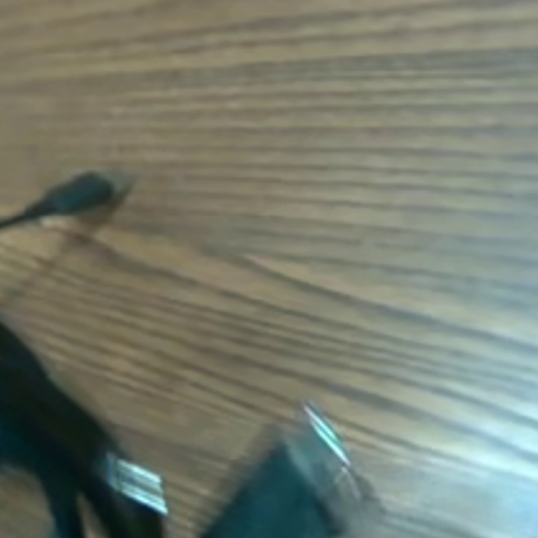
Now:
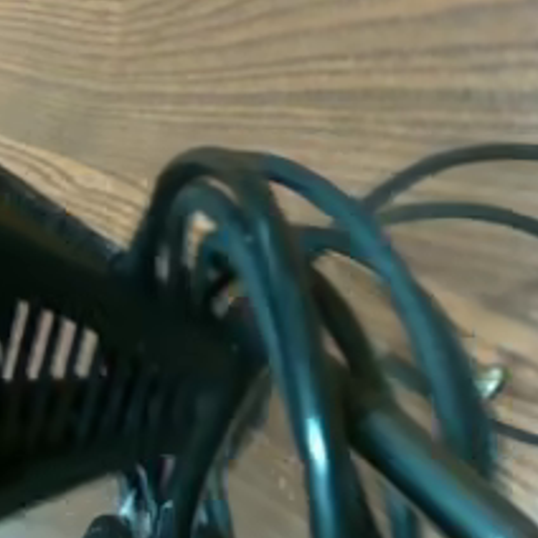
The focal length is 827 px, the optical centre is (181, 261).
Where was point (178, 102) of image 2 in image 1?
out of view
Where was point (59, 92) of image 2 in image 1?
out of view
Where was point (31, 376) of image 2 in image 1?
moved
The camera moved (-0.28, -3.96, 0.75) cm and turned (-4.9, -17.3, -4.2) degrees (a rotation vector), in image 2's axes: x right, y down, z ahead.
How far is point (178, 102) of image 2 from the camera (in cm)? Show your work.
In image 1: out of view, so can't triangulate
Depth ≈ 41.4 cm
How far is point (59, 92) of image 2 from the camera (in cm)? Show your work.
In image 1: out of view, so can't triangulate
Depth ≈ 48.2 cm
